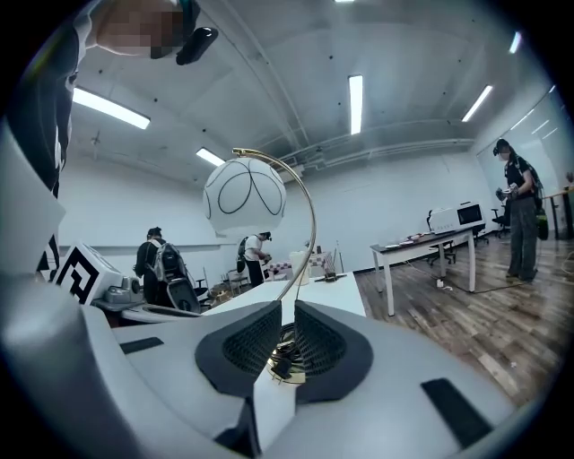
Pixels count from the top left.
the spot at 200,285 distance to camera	2.568 meters
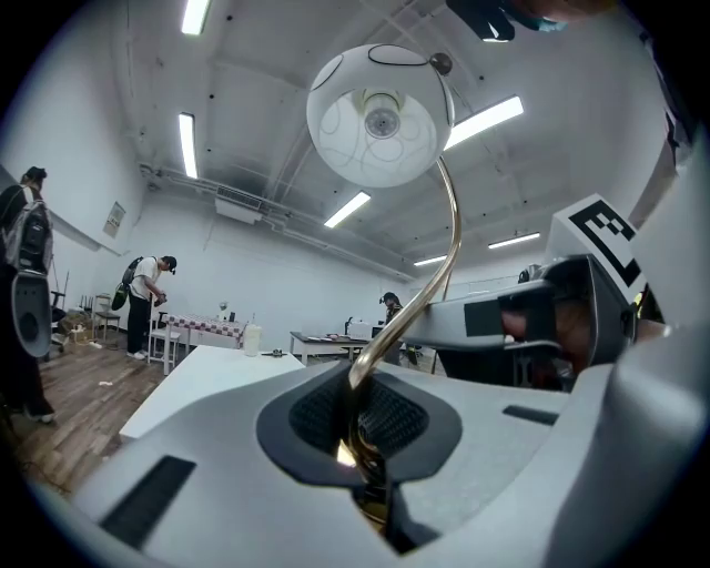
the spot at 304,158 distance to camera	2.202 meters
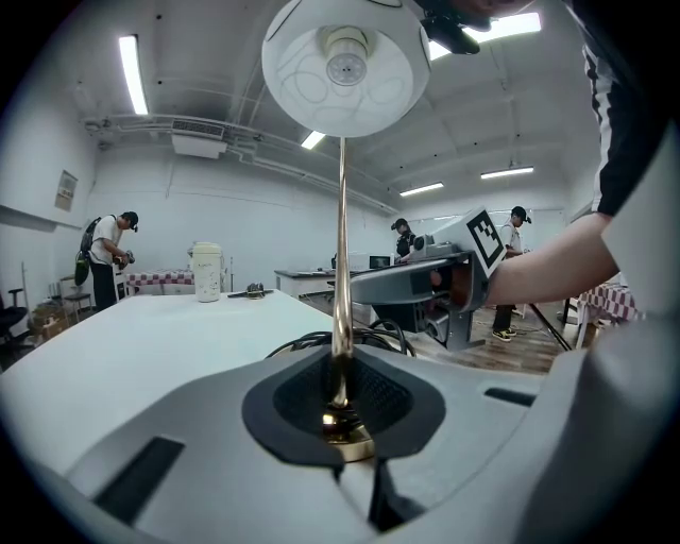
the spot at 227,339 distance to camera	0.234 meters
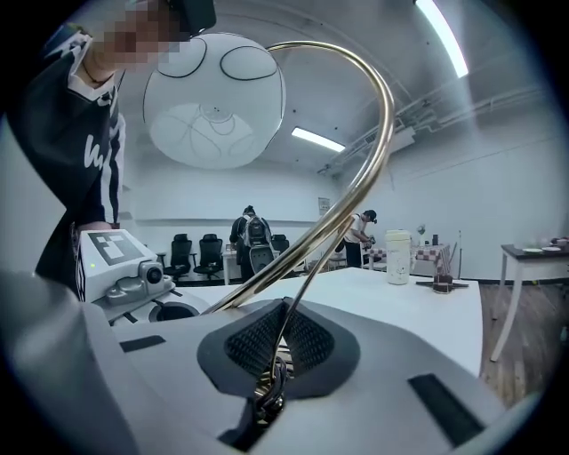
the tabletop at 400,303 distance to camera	0.247 meters
